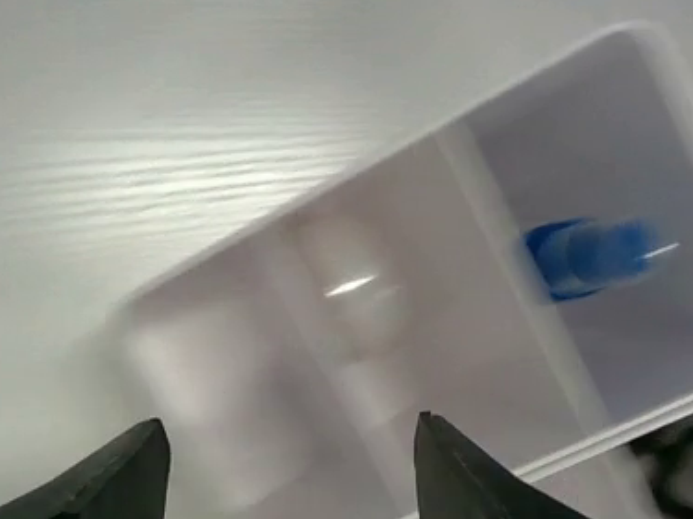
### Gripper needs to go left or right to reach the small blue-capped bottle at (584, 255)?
right

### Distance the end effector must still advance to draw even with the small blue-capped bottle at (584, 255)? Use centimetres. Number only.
5.9

